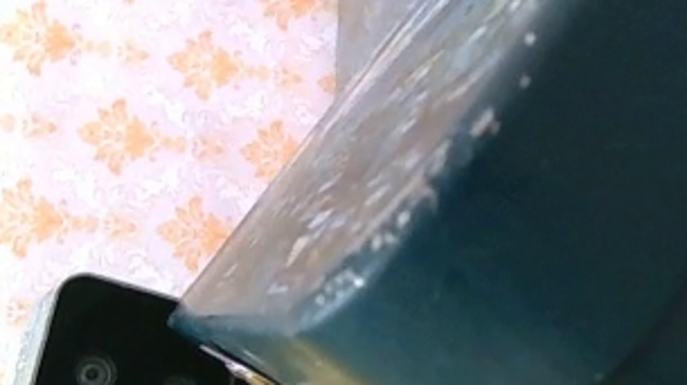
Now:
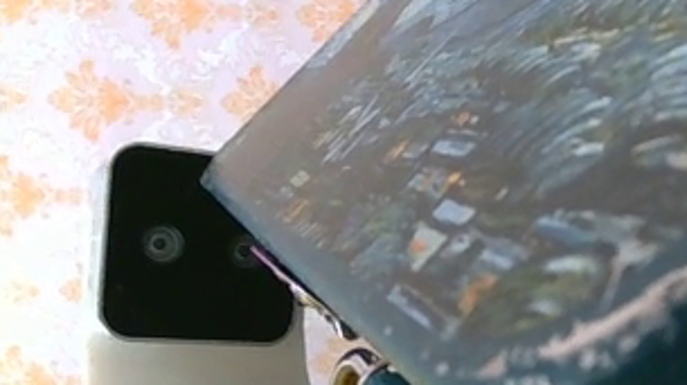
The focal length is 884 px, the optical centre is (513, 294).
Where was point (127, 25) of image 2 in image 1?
[71, 149]
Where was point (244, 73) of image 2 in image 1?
[183, 202]
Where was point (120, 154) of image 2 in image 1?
moved
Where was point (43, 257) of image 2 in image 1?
out of view
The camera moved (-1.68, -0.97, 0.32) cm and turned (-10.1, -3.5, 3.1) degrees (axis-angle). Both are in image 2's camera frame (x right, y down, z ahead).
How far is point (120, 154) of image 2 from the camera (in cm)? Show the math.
Match in image 1: it moved, so can't triangulate
Depth ≈ 18.0 cm
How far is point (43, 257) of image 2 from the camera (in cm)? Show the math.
Match in image 1: out of view, so can't triangulate
Depth ≈ 65.7 cm
